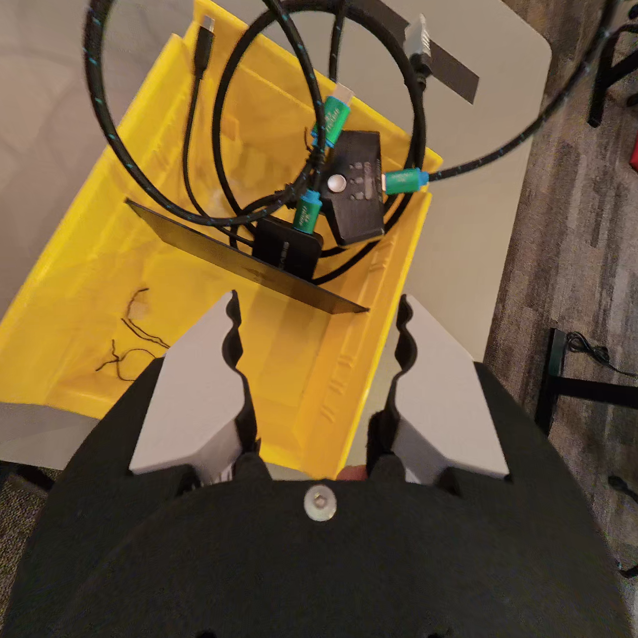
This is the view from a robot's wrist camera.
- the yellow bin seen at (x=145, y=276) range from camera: 24.5 cm
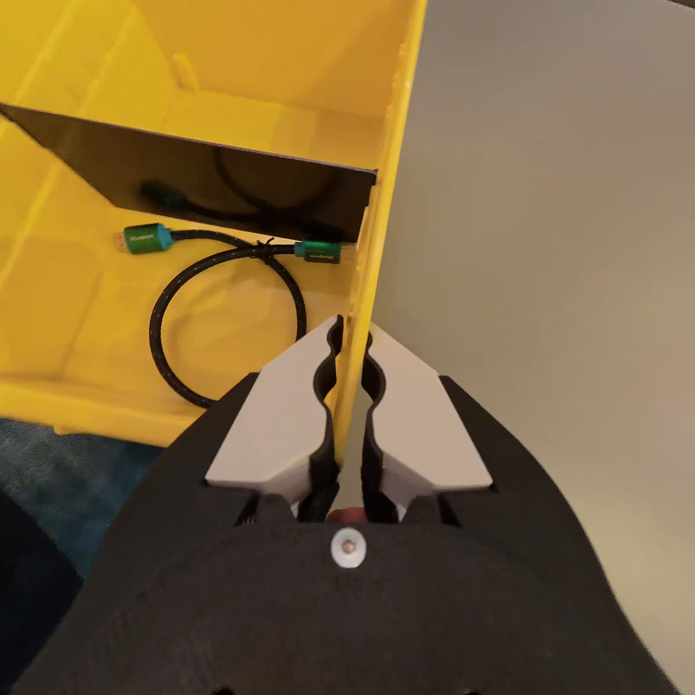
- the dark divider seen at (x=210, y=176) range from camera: 16.8 cm
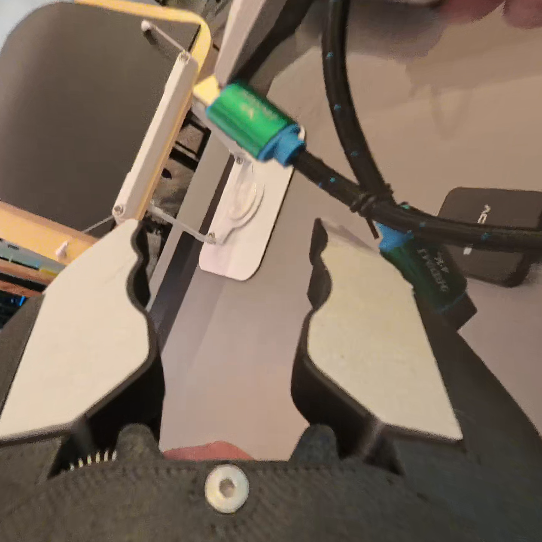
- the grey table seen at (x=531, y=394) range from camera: 21.4 cm
